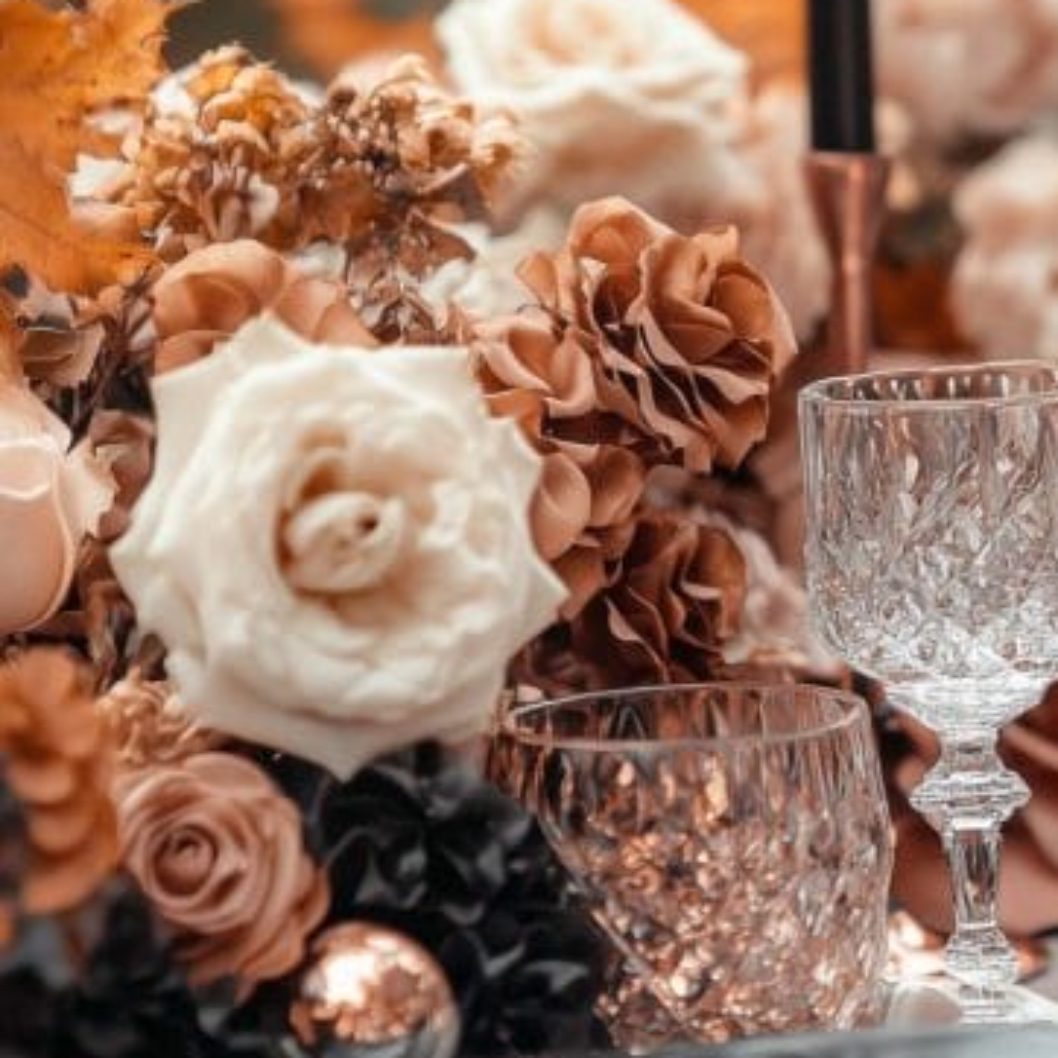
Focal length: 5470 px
Camera distance of the copper candle holder (m)? A rough figure will do.

around 1.4 m

